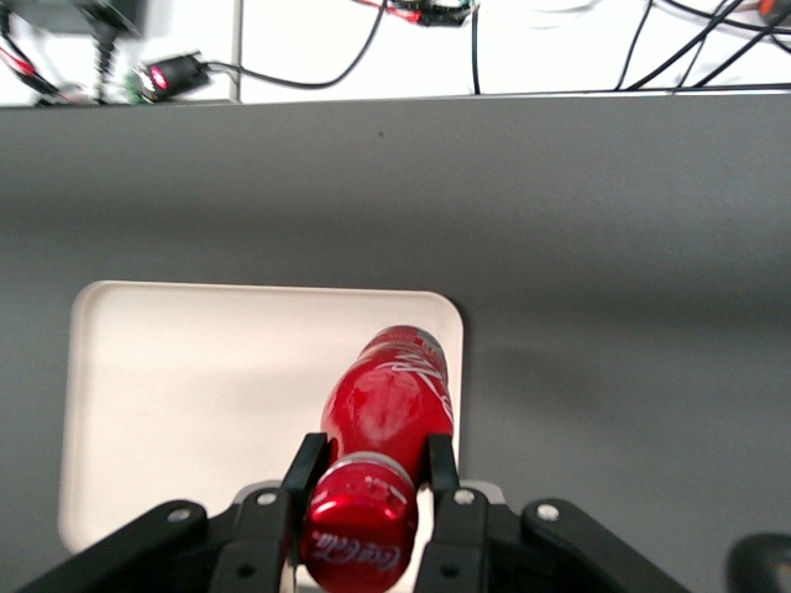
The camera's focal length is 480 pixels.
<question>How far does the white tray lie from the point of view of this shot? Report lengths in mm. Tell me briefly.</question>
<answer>I'd estimate 452 millimetres.</answer>
